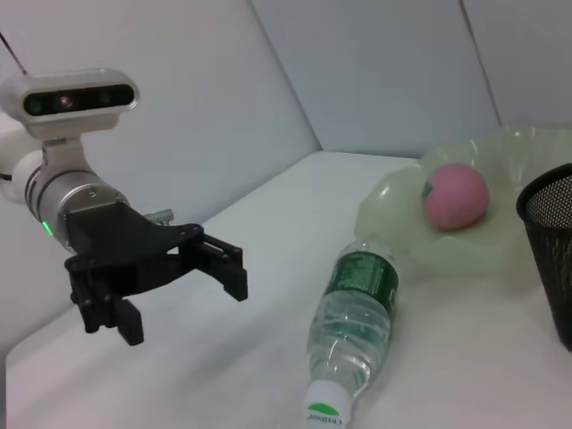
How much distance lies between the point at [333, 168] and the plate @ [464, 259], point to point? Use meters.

0.448 meters

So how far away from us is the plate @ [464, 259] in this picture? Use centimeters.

44.6 centimeters

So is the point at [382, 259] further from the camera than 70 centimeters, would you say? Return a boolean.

false

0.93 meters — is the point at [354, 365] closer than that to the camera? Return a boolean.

true

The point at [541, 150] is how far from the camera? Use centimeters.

52.3 centimeters

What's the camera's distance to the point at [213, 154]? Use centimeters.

92.2 centimeters

